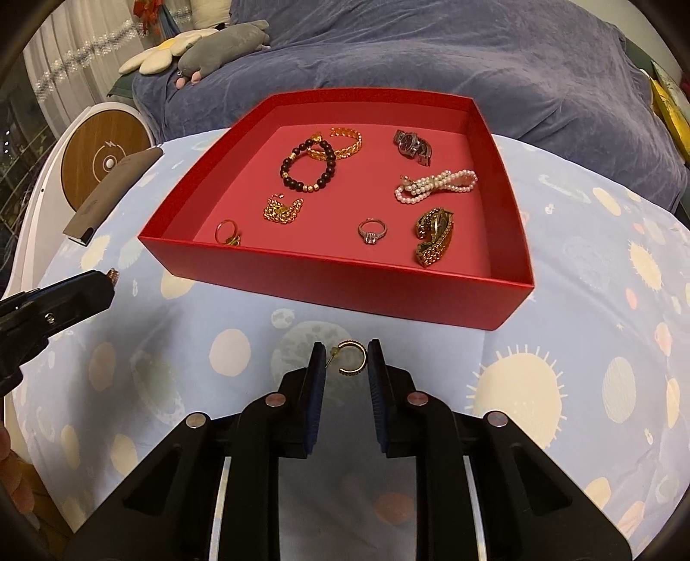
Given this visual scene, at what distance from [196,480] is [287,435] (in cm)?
3.1

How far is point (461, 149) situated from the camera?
23.3 cm

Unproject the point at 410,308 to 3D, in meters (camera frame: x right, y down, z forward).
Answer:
(0.034, 0.015, 0.135)

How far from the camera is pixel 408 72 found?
51.7 centimetres

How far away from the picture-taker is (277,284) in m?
0.147

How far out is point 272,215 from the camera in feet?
0.664

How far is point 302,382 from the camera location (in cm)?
9.2

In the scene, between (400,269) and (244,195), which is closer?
(400,269)

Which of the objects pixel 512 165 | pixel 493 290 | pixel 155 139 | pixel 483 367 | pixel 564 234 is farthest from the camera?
pixel 155 139

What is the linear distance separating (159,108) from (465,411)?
1.298m

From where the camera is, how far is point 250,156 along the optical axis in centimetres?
25.9

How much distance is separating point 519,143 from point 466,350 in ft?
0.885

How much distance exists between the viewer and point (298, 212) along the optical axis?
0.669 feet

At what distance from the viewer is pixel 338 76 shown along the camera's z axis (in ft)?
1.873

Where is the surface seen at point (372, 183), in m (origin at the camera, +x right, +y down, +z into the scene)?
(0.023, -0.083, 0.215)

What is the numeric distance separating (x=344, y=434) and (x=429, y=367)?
0.057 metres

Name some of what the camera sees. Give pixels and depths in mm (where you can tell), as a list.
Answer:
- red box (327, 281): 130 mm
- pearl string (435, 186)
- silver ring (371, 231)

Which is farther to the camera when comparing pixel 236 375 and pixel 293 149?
pixel 293 149
